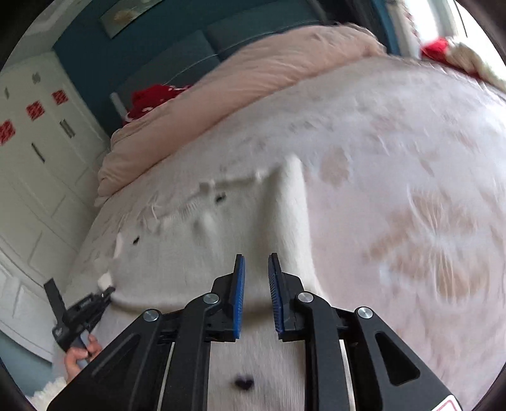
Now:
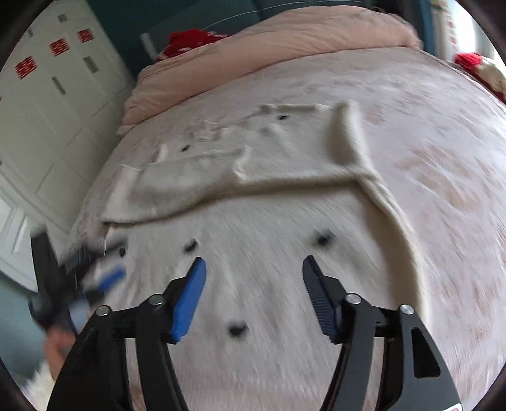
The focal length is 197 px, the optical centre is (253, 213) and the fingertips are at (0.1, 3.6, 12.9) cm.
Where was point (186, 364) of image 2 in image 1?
out of view
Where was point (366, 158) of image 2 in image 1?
[301, 260]
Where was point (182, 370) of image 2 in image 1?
out of view
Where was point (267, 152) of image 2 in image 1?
[194, 260]
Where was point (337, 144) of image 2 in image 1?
[267, 241]
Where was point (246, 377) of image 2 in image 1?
out of view
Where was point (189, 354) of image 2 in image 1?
out of view
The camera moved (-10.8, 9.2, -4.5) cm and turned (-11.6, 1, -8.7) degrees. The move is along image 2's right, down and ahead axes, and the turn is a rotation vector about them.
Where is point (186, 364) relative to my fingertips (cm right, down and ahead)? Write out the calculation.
Match in image 1: out of view, so can't triangulate
Estimated depth ~ 14.8 cm
Right of the camera ~ -7.0 cm
Down from the camera ~ 15.6 cm
From the fingertips = (right, down, depth) - fingertips = (-7.0, 15.6, 14.8) - (0.1, 3.6, 12.9) = (-7.1, 12.0, 1.9) cm
Between the fingers? no
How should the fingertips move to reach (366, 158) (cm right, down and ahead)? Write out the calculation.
Match in image 1: (301, 260)
Lens distortion: too large to triangulate
Estimated depth ~ 22.3 cm
Right of the camera ~ 14.9 cm
Down from the camera ~ -7.2 cm
From the fingertips = (right, down, depth) - fingertips = (14.9, -7.2, 22.3) - (0.1, 3.6, 12.9) = (14.8, -10.8, 9.4) cm
Between the fingers? no
